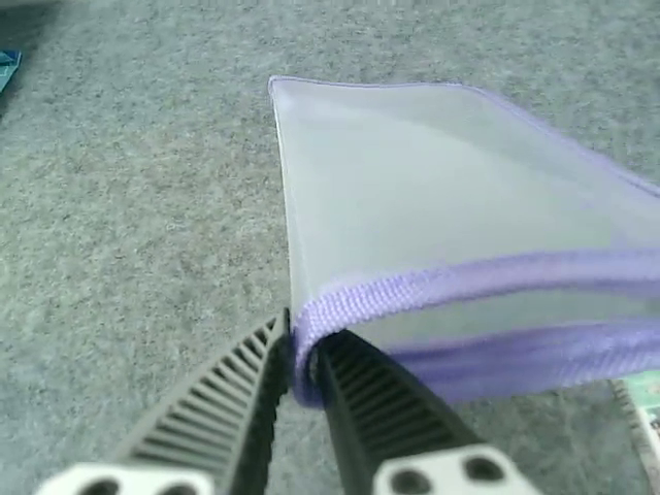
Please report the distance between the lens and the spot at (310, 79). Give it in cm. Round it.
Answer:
31 cm
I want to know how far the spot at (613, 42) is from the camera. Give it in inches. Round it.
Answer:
12 in
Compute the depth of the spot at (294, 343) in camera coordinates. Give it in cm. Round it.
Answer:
11 cm
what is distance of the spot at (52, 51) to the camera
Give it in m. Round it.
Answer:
0.35 m
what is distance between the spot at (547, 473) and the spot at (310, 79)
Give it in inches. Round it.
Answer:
10 in
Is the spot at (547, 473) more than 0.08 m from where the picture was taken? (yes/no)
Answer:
yes
